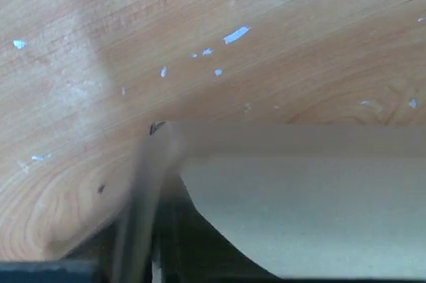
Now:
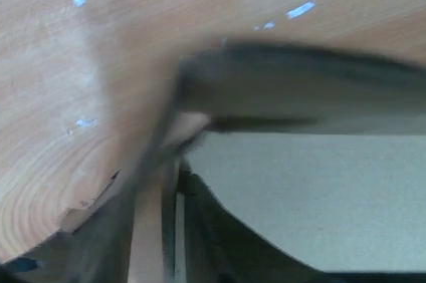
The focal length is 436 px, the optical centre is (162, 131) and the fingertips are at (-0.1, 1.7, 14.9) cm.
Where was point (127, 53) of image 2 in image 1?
[70, 90]
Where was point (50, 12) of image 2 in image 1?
out of view
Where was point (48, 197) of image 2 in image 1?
[14, 228]
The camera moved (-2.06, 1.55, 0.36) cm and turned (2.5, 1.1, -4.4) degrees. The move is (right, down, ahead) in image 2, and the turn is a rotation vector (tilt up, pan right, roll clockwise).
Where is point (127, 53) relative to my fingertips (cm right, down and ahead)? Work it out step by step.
Match in image 1: (70, 90)
Lens distortion: small
Corrected for the turn = (70, 90) rotated by (-2.5, -1.1, 4.4) degrees = (64, 102)
Parallax in x = 64 - 127 = -63 px
Pixels from centre = 64 - 162 = -98 px
Depth = (focal length · move right - pixels from centre · move ahead) / parallax = (436 · (-2.06) - (-98) · 0.36) / (-63) = (-898.16 - (-35.28)) / (-63) = -862.88 / (-63) = 13.7 cm
Right of the camera = (x - centre x) · depth / focal length = (127 - 162) · 13.7 / 436 = -1.1 cm
Down from the camera = (y - centre y) · depth / focal length = (53 - 131) · 13.7 / 436 = -2.5 cm
From the fingertips = (right, down, depth) - fingertips = (-1.1, -2.5, 13.7) - (-0.1, 1.7, 14.9) = (-1.0, -4.2, -1.2) cm
Between the fingers? no
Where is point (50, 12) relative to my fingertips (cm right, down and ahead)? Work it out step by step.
Match in image 1: out of view, so can't triangulate
Estimated depth ≈ 13.8 cm
Right of the camera = (x - centre x) · depth / focal length = (50 - 162) · 13.8 / 436 = -3.5 cm
Down from the camera = (y - centre y) · depth / focal length = (12 - 131) · 13.8 / 436 = -3.8 cm
From the fingertips = (right, down, depth) - fingertips = (-3.5, -3.8, 13.8) - (-0.1, 1.7, 14.9) = (-3.4, -5.5, -1.1) cm
Between the fingers? no
